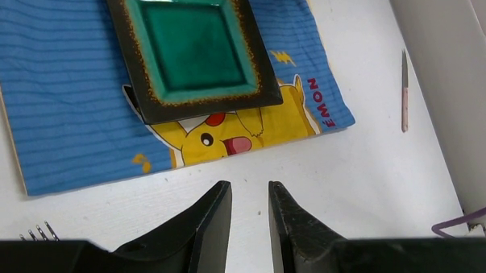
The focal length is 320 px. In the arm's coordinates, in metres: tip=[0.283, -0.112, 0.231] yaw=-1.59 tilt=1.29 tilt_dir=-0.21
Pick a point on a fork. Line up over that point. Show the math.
Fork: at (42, 233)
Spot straight below the gripper: (136, 228)
Error right in the picture ≈ -0.080 m
Error up in the picture ≈ -0.010 m
Picture right, in the arm's axes = (cos(yaw), sin(yaw)) = (cos(-1.59), sin(-1.59)) = (-0.019, -1.000)
Picture up, in the arm's axes = (-sin(yaw), cos(yaw)) = (1.000, -0.019)
Move = error right × picture right + error up × picture up = -0.080 × (-0.019, -1.000) + (-0.010) × (1.000, -0.019) = (-0.008, 0.080) m
Goal = tip + move = (0.283, -0.112) + (-0.008, 0.080) = (0.275, -0.032) m
Distance to move = √((-0.008)² + 0.080²) = 0.080 m
Lined up already (within 0.02 m)? 0.080 ≥ 0.02, so no
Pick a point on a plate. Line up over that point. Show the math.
Plate: at (194, 51)
Spot straight below the gripper: (136, 228)
Error right in the picture ≈ 0.042 m
Error up in the picture ≈ 0.228 m
Picture right, in the arm's axes = (cos(yaw), sin(yaw)) = (cos(-1.59), sin(-1.59)) = (-0.019, -1.000)
Picture up, in the arm's axes = (-sin(yaw), cos(yaw)) = (1.000, -0.019)
Move = error right × picture right + error up × picture up = 0.042 × (-0.019, -1.000) + 0.228 × (1.000, -0.019) = (0.227, -0.046) m
Goal = tip + move = (0.283, -0.112) + (0.227, -0.046) = (0.510, -0.158) m
Distance to move = √(0.227² + (-0.046)²) = 0.232 m
Lined up already (within 0.02 m)? 0.232 ≥ 0.02, so no
